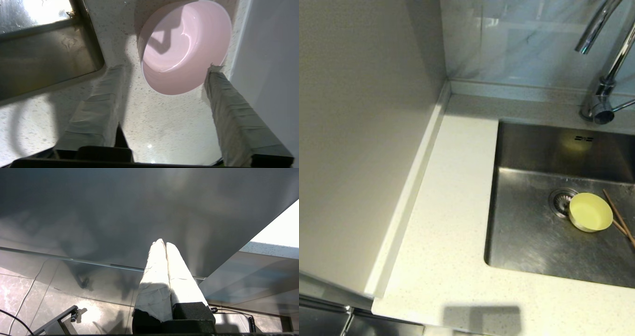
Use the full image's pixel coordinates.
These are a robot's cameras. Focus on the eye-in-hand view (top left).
- the pale-pink bowl at (x=187, y=44) to the speckled counter at (x=155, y=122) straight line: 16.5 cm.
- the pale-pink bowl at (x=187, y=44) distance to camera: 23.1 cm.
- pixel (x=169, y=45) depth (from camera): 22.3 cm.
- pixel (x=200, y=126) behind pixel (x=204, y=19) (depth): 19.1 cm.
